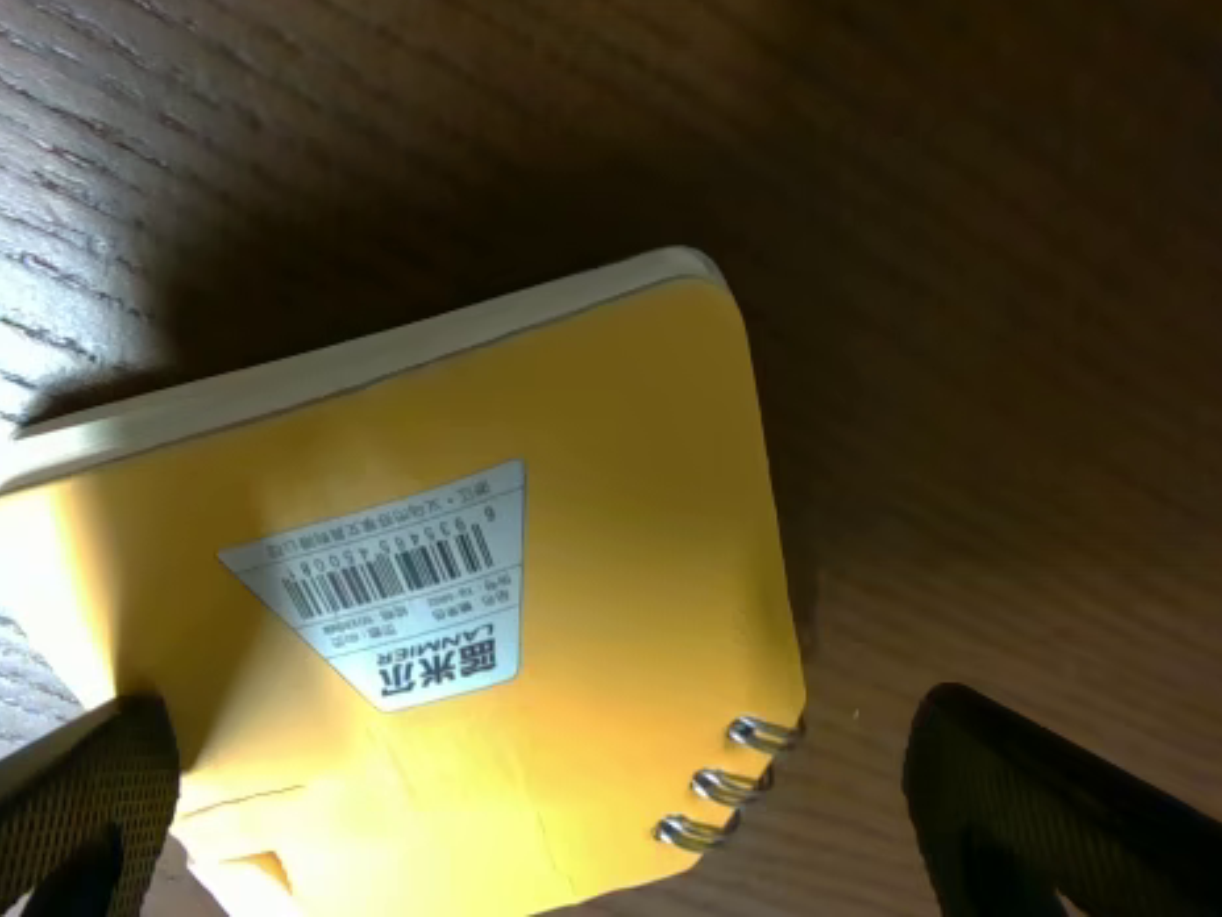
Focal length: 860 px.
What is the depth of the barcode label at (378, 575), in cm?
8.5
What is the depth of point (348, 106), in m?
0.080
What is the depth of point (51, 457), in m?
0.081
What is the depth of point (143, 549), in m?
0.081
